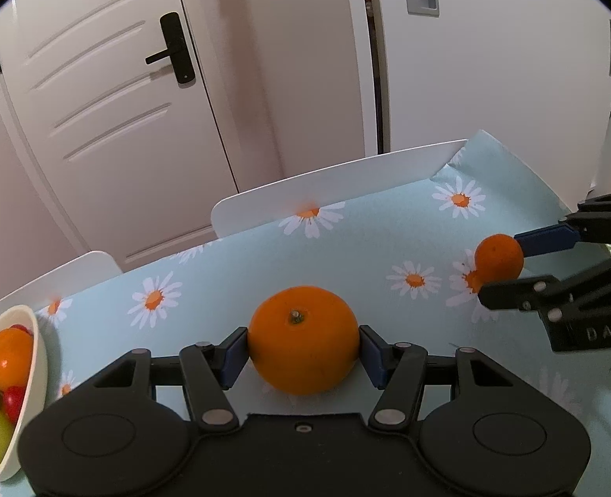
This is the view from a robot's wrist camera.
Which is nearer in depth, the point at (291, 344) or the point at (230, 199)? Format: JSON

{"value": "point at (291, 344)"}

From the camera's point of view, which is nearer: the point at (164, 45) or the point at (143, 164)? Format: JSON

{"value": "point at (164, 45)"}

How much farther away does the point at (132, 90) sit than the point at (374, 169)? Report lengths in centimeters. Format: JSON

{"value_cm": 52.0}

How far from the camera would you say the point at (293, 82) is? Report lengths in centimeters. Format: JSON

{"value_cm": 52.2}

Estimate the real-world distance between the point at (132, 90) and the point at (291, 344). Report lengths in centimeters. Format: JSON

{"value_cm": 107.1}

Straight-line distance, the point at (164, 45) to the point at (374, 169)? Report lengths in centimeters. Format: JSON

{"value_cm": 93.6}

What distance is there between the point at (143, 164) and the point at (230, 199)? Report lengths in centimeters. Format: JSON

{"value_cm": 95.3}

